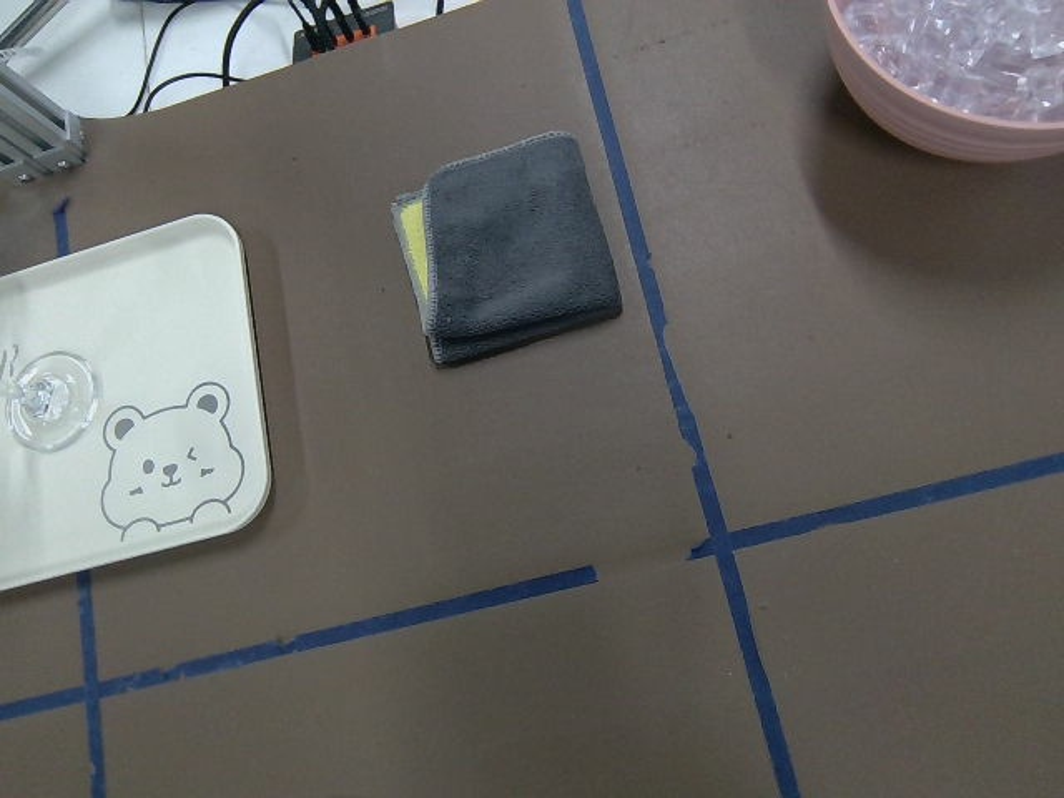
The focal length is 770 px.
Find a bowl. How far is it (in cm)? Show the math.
Pixel: (928, 125)
Edge pixels: (827, 43), (1031, 159)
Size in the image = √((1031 − 827)² + (159 − 43)²) = 235 px
Physical size ≈ 12.1 cm
Depth = focal length × physical size ÷ size in the image = 770 × 12.1 ÷ 235 = 39.6 cm
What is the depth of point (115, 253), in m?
0.55
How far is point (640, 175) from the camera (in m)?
0.49
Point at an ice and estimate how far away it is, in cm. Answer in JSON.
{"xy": [981, 57], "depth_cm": 40.9}
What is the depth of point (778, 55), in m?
0.49
